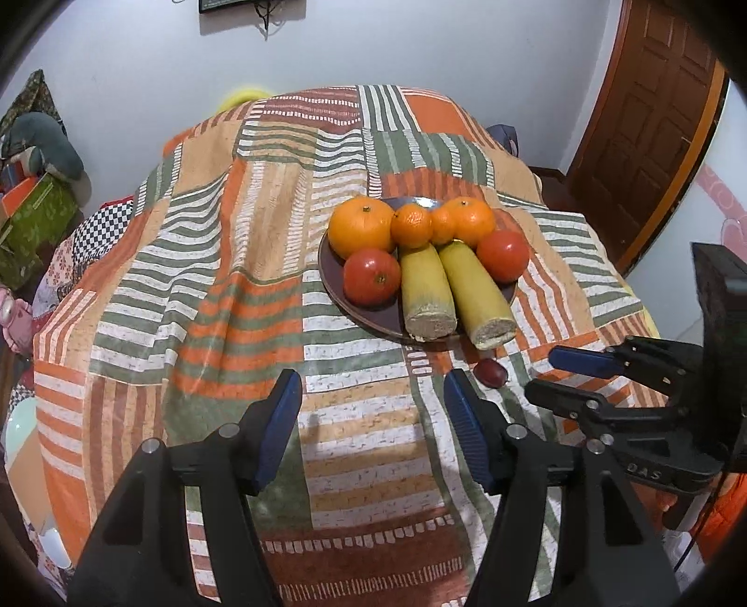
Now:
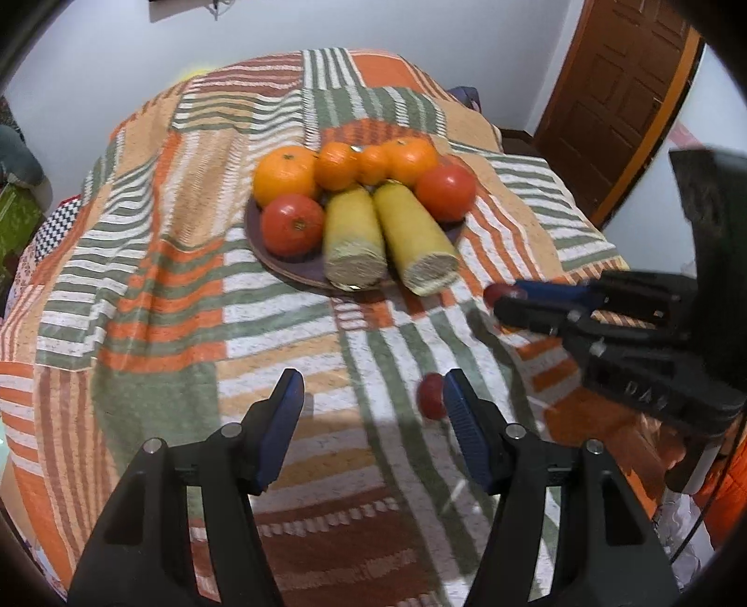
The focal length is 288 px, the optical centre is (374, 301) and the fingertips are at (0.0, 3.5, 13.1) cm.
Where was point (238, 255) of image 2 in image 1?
[315, 297]
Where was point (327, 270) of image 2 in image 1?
[408, 324]
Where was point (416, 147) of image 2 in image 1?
[477, 210]
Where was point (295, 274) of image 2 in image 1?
[372, 321]
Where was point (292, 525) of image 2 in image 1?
[362, 538]
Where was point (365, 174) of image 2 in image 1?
[436, 235]
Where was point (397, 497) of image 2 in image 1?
[454, 514]
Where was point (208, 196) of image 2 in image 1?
[278, 231]
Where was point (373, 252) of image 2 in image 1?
[449, 313]
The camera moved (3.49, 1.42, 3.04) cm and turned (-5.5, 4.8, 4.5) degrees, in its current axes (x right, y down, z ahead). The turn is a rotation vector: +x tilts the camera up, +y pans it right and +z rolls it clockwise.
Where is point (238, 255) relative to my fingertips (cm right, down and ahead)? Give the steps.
In image 1: (315, 297)
Lens distortion: too large to triangulate
Estimated depth ≈ 20.2 cm
Right of the camera ≈ -10.5 cm
Down from the camera ≈ -3.5 cm
From the fingertips = (right, down, depth) - fingertips = (-10.5, -3.5, 20.2) - (0.0, 3.5, 13.1) = (-10.5, -7.0, 7.1) cm
Between the fingers? no
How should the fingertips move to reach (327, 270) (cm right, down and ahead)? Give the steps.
In image 1: (408, 324)
Lens distortion: small
With the camera's turn undone = (408, 324) rotated by (5.5, -4.8, -4.5) degrees = (384, 294)
Disparity in x = 384 - 327 = 57 px
Pixels from centre = 384 - 374 = 10 px
Depth = (focal length * move right - pixels from centre * move ahead) / disparity = (288 * 3.49 - 10 * 3.04) / 57 = (1005.12 - 30.4) / 57 = 974.72 / 57 = 17.1 cm
Right of the camera = (x - centre x) * depth / focal length = (327 - 374) * 17.1 / 288 = -2.8 cm
Down from the camera = (y - centre y) * depth / focal length = (270 - 301) * 17.1 / 288 = -1.8 cm
From the fingertips = (right, down, depth) - fingertips = (-2.8, -1.8, 17.1) - (0.0, 3.5, 13.1) = (-2.8, -5.3, 4.0) cm
Between the fingers? no
